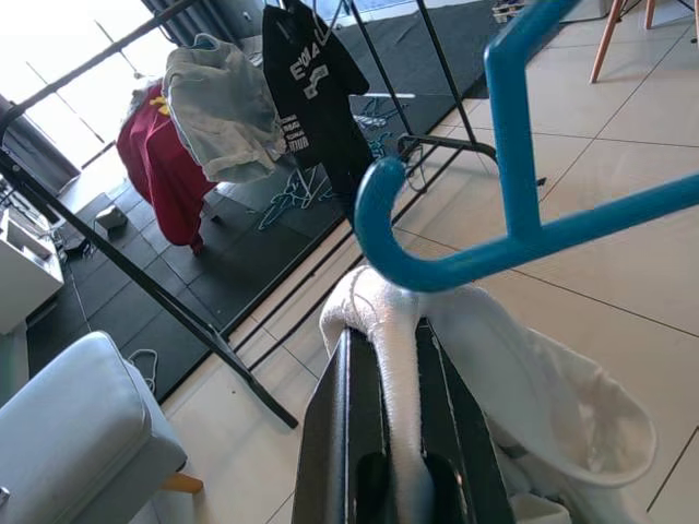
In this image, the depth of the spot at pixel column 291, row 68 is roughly 39.5 inches.
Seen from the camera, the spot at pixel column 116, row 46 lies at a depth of 33.5 inches.
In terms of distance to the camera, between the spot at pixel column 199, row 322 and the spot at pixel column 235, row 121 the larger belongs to the spot at pixel column 199, row 322.
